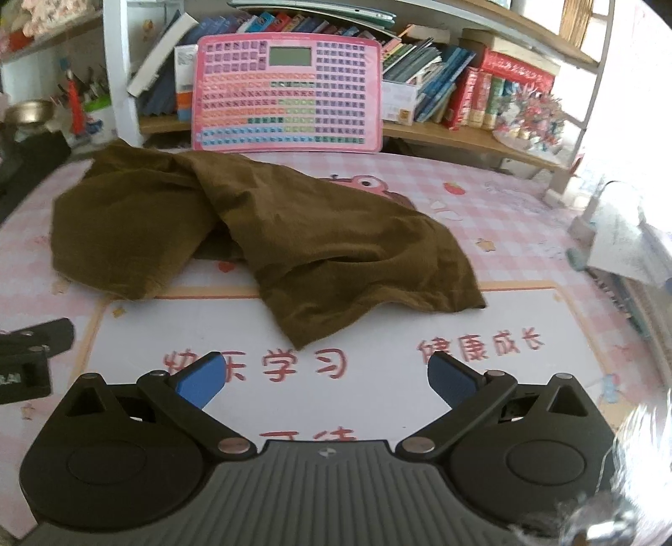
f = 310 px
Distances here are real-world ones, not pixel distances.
What's the length of the vector from the spot at (155, 347) to the spot at (263, 435)?

I get 11.0 cm.

What's the spatial distance between the spot at (262, 271) and the spot at (360, 434)?

Estimated: 14.4 cm.

Tell me how far into the scene the spot at (262, 271) sits, measured from the camera.

About 24.7 cm.

Distance between the spot at (324, 115) and the spot at (64, 173) please

50.8 cm

The spot at (324, 115) — depth?

Somewhere near 46.3 cm.

